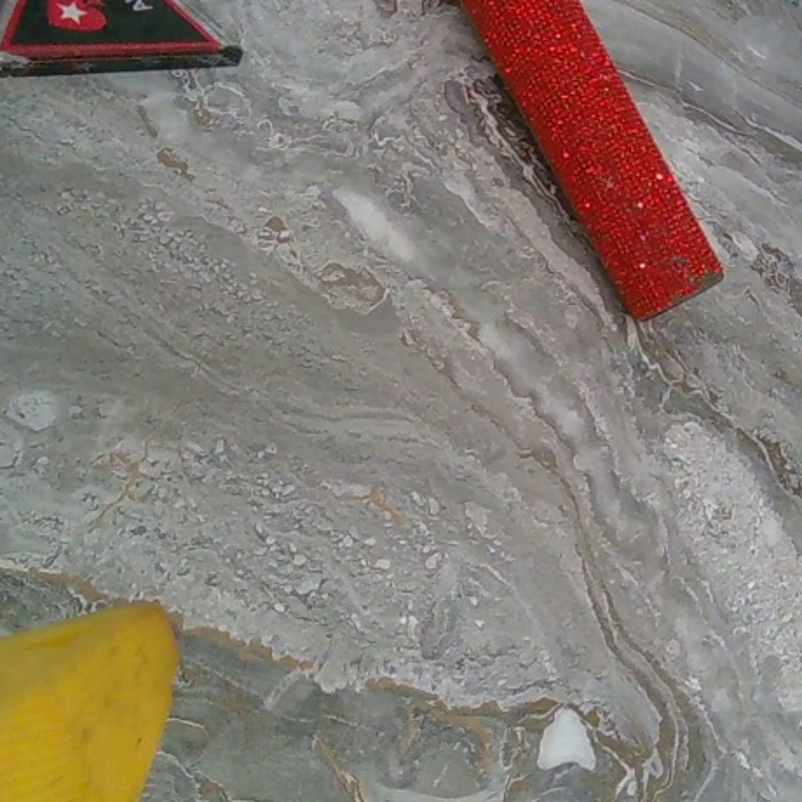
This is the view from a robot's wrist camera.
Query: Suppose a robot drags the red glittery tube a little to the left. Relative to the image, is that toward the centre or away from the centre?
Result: Toward the centre.
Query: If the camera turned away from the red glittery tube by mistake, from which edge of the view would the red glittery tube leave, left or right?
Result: Right.
